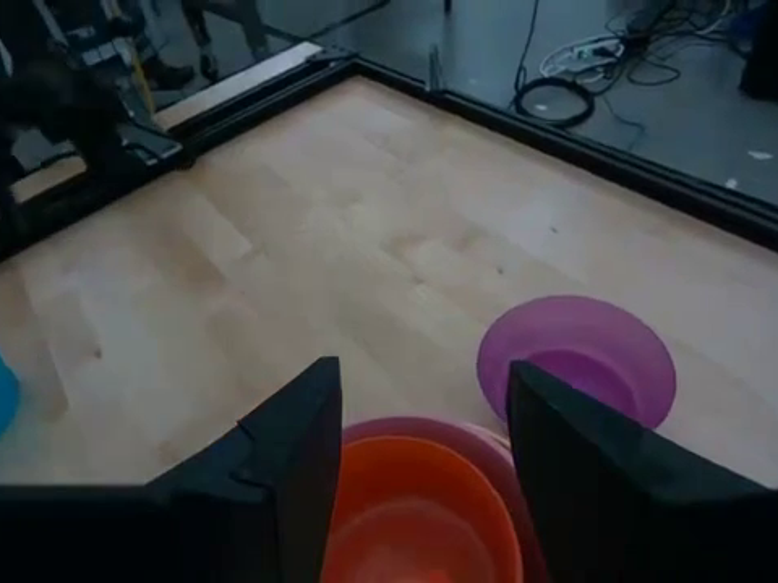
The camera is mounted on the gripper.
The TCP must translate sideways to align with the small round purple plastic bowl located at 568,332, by 14 centimetres right.
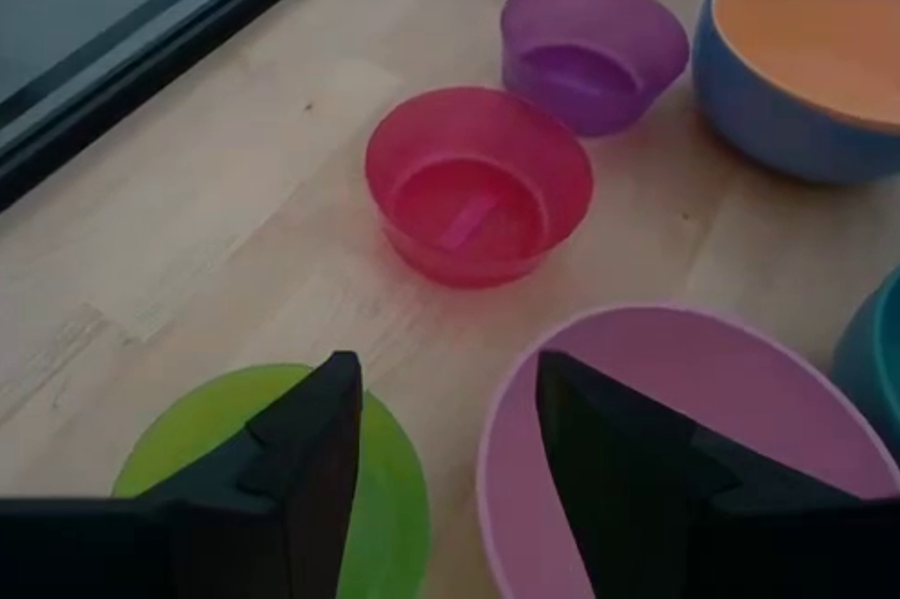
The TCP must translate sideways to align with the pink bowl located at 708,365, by 12 centimetres right.
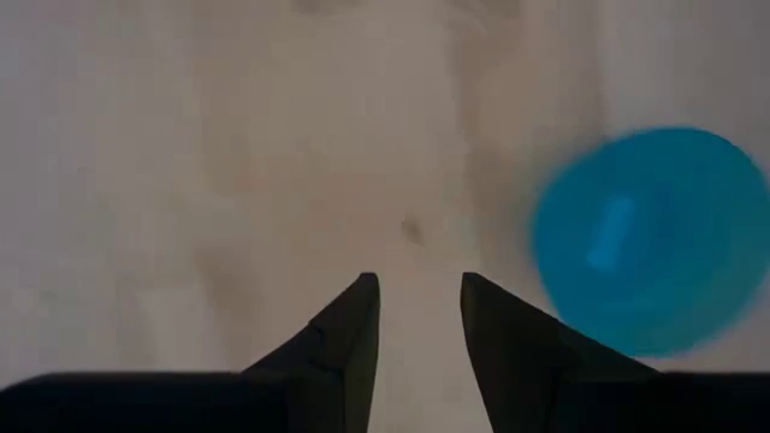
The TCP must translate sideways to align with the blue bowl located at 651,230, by 15 centimetres right.
